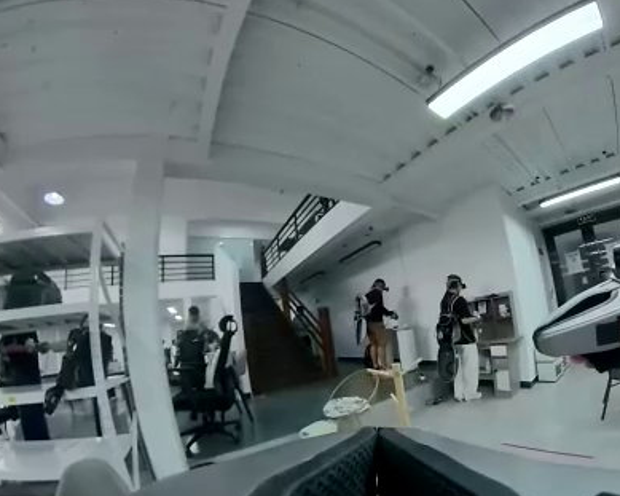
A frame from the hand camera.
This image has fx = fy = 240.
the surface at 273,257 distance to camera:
24ft
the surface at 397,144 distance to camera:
8ft
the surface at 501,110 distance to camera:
4ft
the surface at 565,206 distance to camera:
9ft
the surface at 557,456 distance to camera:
2ft
